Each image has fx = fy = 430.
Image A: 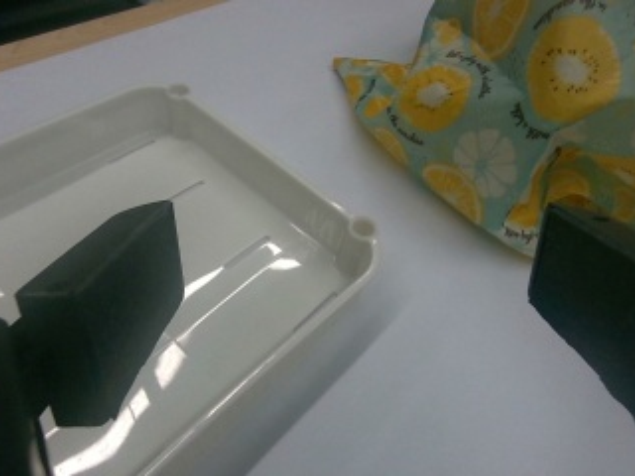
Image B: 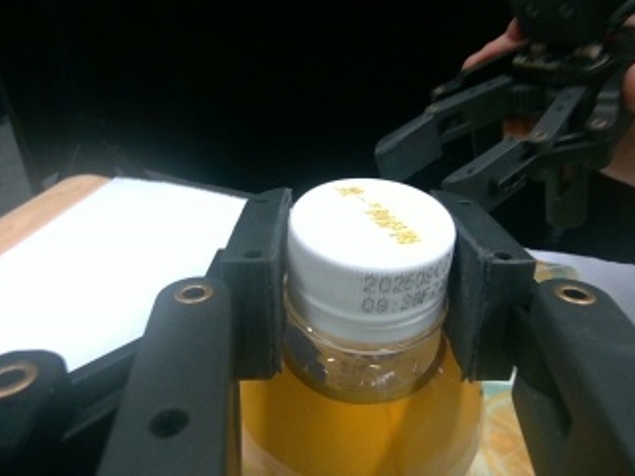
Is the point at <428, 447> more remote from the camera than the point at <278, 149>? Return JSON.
{"result": false}

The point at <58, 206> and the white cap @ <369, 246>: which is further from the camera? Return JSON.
{"result": "point at <58, 206>"}

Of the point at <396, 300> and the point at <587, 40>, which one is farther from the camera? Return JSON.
{"result": "point at <587, 40>"}

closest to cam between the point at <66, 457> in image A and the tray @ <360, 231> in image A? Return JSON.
{"result": "point at <66, 457> in image A"}

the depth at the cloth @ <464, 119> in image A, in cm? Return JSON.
{"result_cm": 26.8}

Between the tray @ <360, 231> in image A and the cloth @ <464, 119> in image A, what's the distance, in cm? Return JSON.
{"result_cm": 10.2}

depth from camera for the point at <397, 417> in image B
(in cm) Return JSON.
{"result_cm": 8.7}

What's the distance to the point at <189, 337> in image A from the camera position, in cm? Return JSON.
{"result_cm": 22.5}

